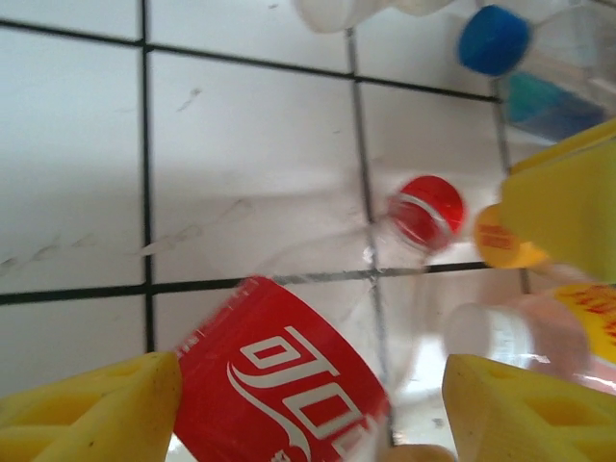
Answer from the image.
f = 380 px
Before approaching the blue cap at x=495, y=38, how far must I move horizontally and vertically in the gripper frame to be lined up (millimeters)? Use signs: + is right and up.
(91, 75)

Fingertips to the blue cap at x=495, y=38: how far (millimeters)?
183

